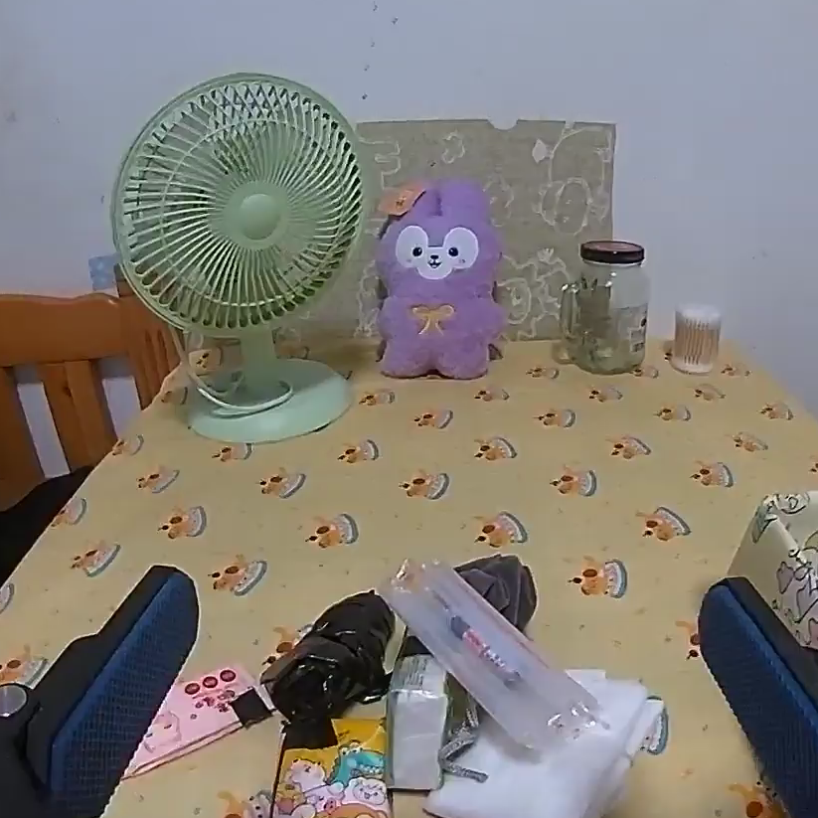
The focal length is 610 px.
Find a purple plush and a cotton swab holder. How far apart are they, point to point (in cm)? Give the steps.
Purple plush: at (439, 290), depth ≈ 64.4 cm
Cotton swab holder: at (698, 337), depth ≈ 65.8 cm
Offset in the image plane ≈ 29.9 cm
Depth offset = 65.8 - 64.4 = 1.4 cm
Distance = √(offset in the image plane² + depth offset²) = √(29.9² + 1.4²) = 29.9 cm
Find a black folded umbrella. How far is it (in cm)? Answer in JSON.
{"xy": [330, 658], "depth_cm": 24.9}
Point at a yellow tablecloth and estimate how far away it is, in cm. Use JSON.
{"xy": [439, 479], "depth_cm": 48.3}
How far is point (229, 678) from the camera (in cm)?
28.8
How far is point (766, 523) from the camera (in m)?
0.254
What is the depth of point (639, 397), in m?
0.613
